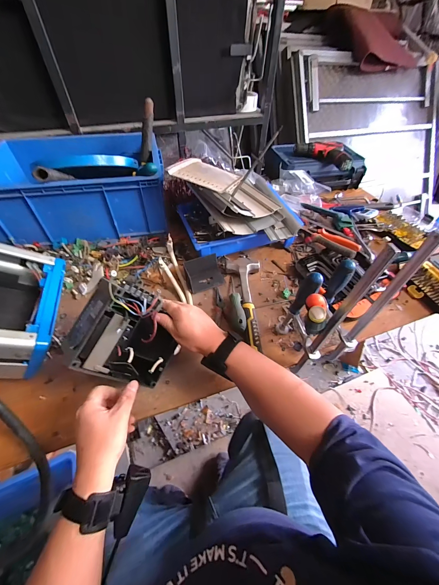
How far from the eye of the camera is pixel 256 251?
2.365 feet

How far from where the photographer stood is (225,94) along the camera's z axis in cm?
93.0

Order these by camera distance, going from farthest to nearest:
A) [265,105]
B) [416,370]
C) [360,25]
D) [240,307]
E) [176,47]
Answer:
1. [360,25]
2. [416,370]
3. [265,105]
4. [176,47]
5. [240,307]

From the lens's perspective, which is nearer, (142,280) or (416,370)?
(142,280)

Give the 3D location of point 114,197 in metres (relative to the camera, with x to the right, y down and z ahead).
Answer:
(-0.273, -0.247, 0.633)

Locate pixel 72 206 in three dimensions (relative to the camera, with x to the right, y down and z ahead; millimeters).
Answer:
(-386, -227, 639)

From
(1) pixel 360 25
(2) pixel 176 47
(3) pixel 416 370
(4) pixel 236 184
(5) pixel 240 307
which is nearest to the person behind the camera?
(5) pixel 240 307

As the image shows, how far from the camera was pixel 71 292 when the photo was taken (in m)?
0.60

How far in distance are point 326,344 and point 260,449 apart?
0.29m

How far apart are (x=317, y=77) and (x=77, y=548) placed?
201.3 centimetres

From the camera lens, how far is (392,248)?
0.72m

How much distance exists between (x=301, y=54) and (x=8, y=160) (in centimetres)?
153.5

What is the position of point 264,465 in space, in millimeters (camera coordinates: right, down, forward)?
(96, 375, 527)

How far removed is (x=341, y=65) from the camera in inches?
55.53

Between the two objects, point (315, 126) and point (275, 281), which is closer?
point (275, 281)

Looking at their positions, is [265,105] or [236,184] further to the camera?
[265,105]

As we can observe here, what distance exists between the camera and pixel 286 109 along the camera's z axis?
149.9 centimetres

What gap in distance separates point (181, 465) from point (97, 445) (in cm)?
79.1

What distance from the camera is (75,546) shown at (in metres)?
0.26

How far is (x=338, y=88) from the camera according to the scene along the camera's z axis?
1476 mm

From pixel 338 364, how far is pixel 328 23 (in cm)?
204.2

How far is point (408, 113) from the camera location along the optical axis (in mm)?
1596

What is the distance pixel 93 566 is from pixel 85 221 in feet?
2.25
